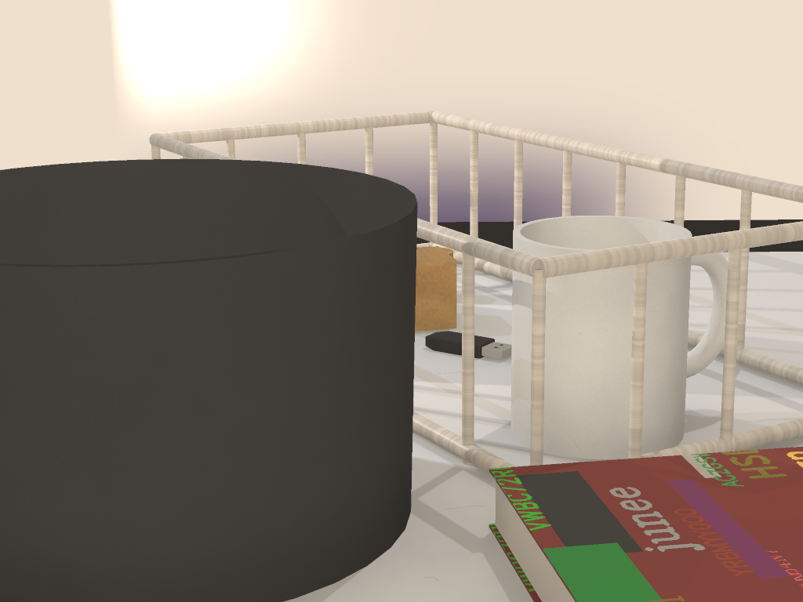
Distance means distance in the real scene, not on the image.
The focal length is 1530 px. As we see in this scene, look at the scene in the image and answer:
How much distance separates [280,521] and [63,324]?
9.4 centimetres

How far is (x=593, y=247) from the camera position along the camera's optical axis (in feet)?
2.17

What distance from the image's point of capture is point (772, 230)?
598mm

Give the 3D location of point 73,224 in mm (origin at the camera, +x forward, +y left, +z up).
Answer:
(627, 135, 31)

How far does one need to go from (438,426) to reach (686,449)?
101 millimetres

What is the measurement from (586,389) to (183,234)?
17.9 cm

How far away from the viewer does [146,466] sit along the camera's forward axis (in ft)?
1.50

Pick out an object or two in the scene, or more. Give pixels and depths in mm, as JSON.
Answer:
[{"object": "mug", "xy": [605, 338], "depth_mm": 600}]

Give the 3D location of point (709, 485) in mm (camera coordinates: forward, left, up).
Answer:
(523, -106, -63)

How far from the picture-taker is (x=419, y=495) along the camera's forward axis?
577mm

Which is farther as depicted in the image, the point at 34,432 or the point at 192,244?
the point at 192,244

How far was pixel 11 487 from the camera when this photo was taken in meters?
0.46

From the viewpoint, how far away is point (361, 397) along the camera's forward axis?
19.51 inches

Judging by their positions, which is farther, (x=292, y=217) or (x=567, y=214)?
(x=567, y=214)

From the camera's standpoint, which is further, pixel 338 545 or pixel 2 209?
pixel 2 209

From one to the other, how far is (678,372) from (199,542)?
0.772 feet

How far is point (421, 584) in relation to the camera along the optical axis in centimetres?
50.0

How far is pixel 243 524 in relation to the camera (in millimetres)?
473
